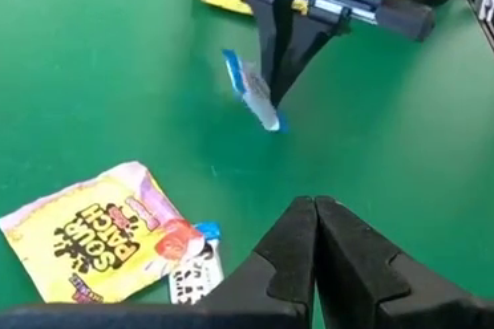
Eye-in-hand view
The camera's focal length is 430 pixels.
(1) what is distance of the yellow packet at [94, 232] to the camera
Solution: 223 millimetres
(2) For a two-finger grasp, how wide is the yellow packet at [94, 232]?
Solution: 77 millimetres
